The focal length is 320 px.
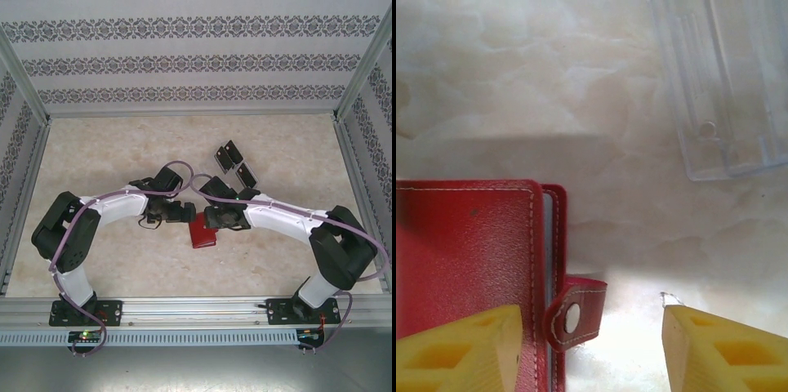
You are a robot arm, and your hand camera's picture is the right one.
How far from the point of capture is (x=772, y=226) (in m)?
0.13

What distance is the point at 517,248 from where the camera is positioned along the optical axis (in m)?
0.11

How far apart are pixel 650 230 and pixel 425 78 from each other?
119 millimetres

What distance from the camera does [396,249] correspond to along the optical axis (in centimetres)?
12.4

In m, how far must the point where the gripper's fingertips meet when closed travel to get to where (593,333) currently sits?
0.04

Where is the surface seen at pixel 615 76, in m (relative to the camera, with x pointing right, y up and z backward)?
(0.010, 0.050, -0.134)

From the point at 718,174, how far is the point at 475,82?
4.37 inches

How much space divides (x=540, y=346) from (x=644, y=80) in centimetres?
11.0

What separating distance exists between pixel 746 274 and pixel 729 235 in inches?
0.72

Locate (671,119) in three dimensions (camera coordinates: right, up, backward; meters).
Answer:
(0.033, 0.032, -0.134)

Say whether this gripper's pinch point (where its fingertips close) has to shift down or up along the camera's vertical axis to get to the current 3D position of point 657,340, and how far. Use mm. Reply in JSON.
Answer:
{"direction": "down", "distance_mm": 27}

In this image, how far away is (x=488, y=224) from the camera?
0.11 metres

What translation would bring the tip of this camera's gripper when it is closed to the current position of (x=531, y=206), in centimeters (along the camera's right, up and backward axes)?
(-2.0, 3.3, -1.2)

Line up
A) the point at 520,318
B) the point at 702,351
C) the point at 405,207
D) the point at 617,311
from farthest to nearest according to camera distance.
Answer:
the point at 617,311
the point at 405,207
the point at 520,318
the point at 702,351

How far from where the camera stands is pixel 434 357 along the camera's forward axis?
0.07m

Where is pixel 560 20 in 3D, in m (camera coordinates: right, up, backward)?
(-0.014, 0.074, -0.135)

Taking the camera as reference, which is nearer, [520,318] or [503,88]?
[520,318]

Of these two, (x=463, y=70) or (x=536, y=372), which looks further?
(x=463, y=70)

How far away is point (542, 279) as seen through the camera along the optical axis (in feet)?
0.36

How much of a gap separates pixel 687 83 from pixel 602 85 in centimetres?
3.5

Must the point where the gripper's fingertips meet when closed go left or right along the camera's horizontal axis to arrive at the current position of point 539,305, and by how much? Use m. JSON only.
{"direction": "left", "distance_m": 0.018}

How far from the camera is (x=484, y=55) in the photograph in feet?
0.45

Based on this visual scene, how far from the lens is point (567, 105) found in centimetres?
13.7

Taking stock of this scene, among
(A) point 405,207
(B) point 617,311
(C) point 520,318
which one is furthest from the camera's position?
(B) point 617,311

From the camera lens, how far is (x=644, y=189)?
13.7 cm

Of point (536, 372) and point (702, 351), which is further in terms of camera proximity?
point (536, 372)
